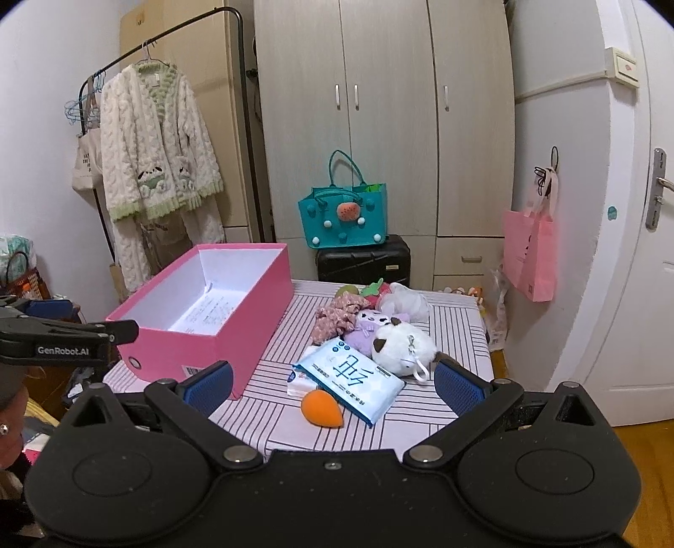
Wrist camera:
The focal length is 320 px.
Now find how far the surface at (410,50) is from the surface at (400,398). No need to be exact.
119 cm
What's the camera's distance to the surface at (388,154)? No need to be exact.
112 cm
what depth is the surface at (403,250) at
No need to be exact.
111 cm
